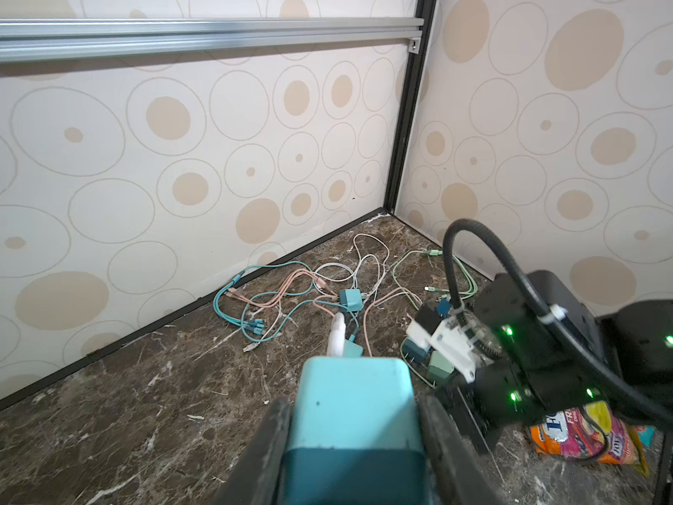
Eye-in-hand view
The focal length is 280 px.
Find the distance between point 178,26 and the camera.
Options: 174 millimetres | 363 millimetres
363 millimetres
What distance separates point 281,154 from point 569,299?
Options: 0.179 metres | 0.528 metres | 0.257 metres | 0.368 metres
0.528 metres
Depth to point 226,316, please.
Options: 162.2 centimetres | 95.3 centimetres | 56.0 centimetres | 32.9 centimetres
56.0 centimetres
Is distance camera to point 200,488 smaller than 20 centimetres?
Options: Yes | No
No
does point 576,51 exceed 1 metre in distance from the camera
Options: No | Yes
No
